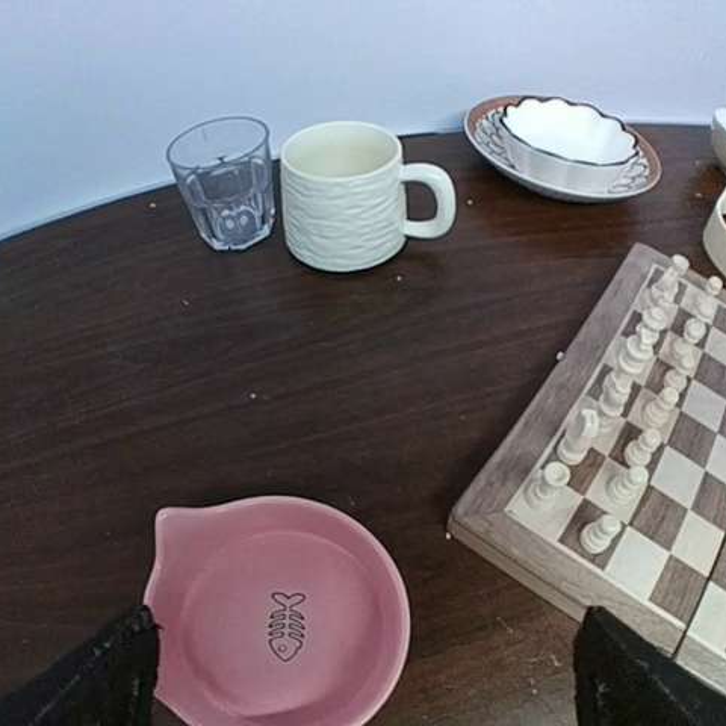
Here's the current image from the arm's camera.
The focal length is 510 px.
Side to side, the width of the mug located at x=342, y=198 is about 129 millimeters.
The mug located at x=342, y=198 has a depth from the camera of 335 millimeters.
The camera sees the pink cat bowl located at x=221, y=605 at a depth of 243 millimeters.
